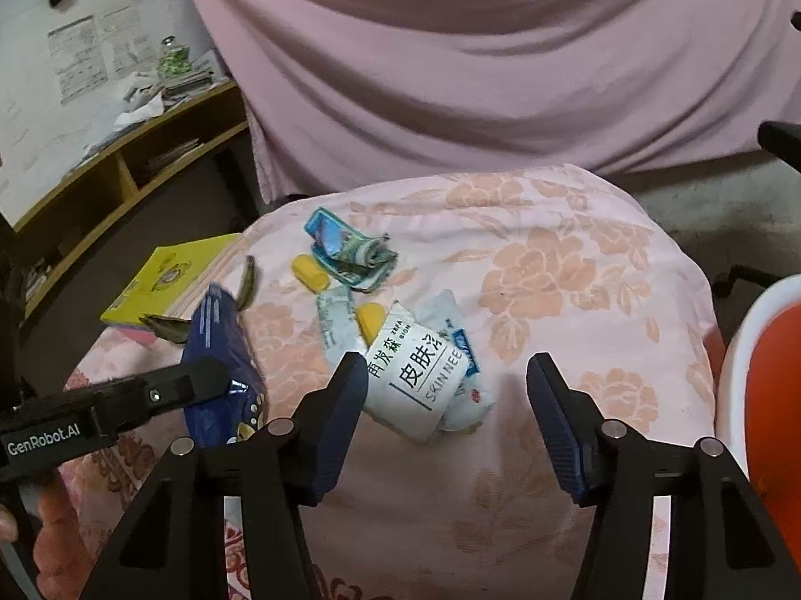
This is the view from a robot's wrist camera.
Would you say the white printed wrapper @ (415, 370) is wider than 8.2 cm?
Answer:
no
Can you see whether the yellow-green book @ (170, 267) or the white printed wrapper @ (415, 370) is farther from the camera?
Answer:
The yellow-green book is further.
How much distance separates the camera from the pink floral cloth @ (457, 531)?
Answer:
9.3 cm, roughly.
